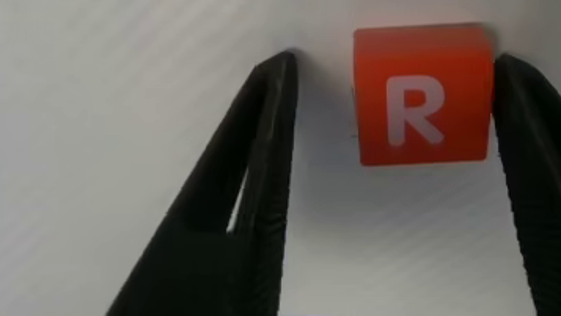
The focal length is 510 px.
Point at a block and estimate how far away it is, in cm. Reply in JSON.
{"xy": [421, 65], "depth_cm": 10.6}
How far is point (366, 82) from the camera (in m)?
0.108
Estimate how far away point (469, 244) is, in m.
0.148
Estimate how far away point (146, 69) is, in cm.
12.4
